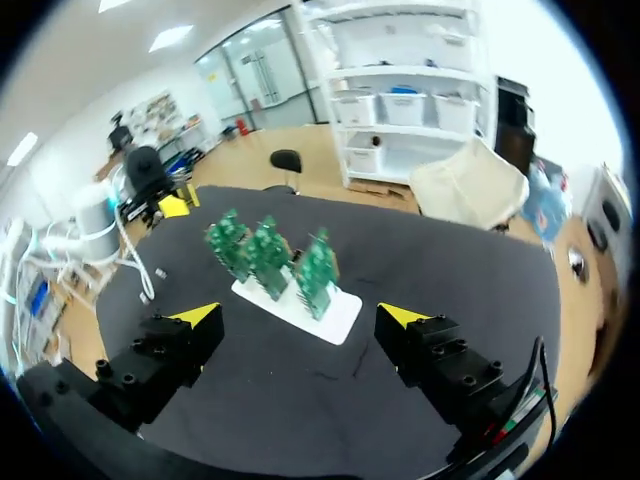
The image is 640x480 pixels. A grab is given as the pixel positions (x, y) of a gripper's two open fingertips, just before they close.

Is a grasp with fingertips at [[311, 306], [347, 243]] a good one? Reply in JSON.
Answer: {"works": false, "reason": "misses"}

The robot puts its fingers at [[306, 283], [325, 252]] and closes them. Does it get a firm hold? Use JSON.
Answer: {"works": false, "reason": "too_narrow"}

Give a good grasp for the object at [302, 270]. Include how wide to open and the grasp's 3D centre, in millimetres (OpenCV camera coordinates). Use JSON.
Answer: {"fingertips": [[295, 299], [333, 240]], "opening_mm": 81, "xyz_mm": [10, 36, 219]}

